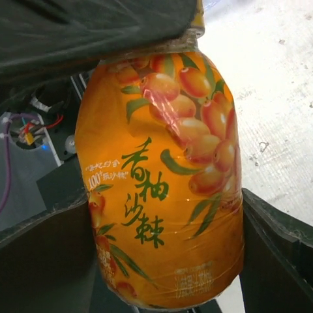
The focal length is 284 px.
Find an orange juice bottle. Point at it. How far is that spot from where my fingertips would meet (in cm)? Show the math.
Where the fingertips would meet: pixel (167, 190), depth ≈ 14.9 cm
Orange juice bottle: pixel (159, 170), depth ≈ 9.0 cm
Forward = object depth - fingertip depth = 9.0 - 14.9 = -5.9 cm
Right of the fingertips ≈ -0.1 cm
Down from the fingertips ≈ -1.4 cm
Total distance = √(forward² + right² + down²) = √((-5.9)² + (-0.1)² + (-1.4)²) = 6.1 cm
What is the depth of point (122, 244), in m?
0.095
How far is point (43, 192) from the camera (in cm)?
43.2
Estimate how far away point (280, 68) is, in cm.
36.8
